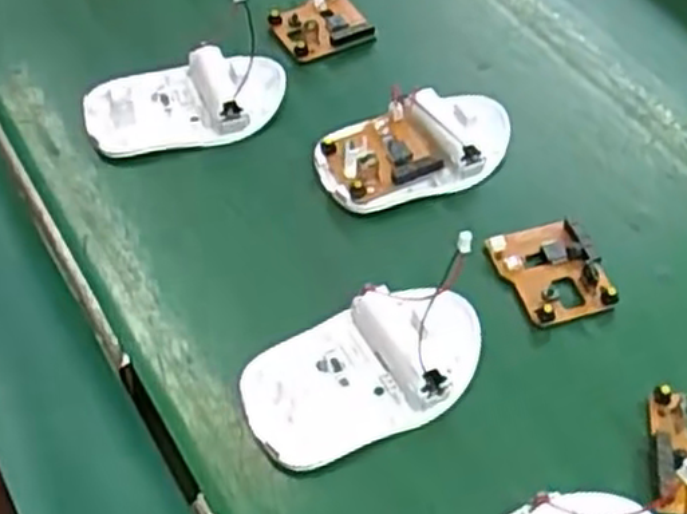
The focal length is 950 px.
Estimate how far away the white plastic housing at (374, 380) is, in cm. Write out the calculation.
Edges: (245, 421), (481, 325)
Physical size ≈ 10.1 cm
Size in the image = sqrt((481 - 245)^2 + (421 - 325)^2) = 255 px
Distance from the camera = focal length * physical size / size in the image = 950 * 10.1 / 255 = 37.6 cm
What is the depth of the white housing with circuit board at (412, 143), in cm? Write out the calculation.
Edges: (314, 170), (510, 122)
Physical size ≈ 9.8 cm
Size in the image = sqrt((510 - 314)^2 + (170 - 122)^2) = 202 px
Distance from the camera = focal length * physical size / size in the image = 950 * 9.8 / 202 = 46.1 cm
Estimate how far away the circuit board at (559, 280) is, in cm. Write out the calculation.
Edges: (484, 241), (617, 303)
Physical size ≈ 6.5 cm
Size in the image = sqrt((617 - 484)^2 + (303 - 241)^2) = 147 px
Distance from the camera = focal length * physical size / size in the image = 950 * 6.5 / 147 = 42.0 cm
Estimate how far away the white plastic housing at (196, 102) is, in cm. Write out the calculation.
Edges: (83, 114), (287, 84)
Physical size ≈ 10.4 cm
Size in the image = sqrt((287 - 83)^2 + (114 - 84)^2) = 206 px
Distance from the camera = focal length * physical size / size in the image = 950 * 10.4 / 206 = 48.0 cm
